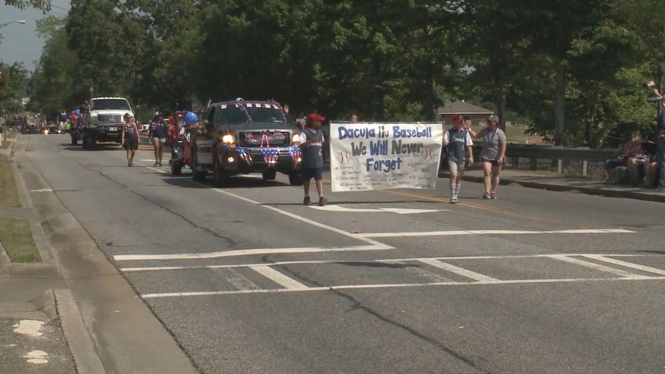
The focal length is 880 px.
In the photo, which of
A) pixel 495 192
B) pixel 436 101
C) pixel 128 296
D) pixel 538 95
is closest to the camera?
pixel 128 296

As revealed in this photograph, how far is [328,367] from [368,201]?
12334 millimetres

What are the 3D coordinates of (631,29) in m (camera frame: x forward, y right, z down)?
(26.88, 9.16, -4.83)

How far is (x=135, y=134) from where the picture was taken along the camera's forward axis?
29984mm

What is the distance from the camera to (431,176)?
18.5m

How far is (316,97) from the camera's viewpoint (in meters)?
51.1

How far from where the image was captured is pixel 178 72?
7288 cm

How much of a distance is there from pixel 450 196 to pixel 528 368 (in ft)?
44.4

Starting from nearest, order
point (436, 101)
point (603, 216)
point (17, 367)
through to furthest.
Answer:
point (17, 367) → point (603, 216) → point (436, 101)

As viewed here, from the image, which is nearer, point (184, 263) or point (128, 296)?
point (128, 296)

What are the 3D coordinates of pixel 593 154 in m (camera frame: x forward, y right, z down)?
(25.20, 7.49, -0.94)

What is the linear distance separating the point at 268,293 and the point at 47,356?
277cm

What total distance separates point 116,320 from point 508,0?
23281mm

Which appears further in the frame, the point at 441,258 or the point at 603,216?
the point at 603,216

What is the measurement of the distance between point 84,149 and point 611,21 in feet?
88.9

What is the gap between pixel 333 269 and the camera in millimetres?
10289

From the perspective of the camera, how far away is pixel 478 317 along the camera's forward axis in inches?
308

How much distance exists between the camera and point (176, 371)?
6.42 m

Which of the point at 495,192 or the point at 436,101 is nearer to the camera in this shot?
the point at 495,192

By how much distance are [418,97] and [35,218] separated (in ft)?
90.4

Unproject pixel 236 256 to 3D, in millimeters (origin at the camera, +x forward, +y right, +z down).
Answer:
(11328, -1240, 900)

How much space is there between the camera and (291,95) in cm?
5262

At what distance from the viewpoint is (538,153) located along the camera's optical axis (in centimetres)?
2822
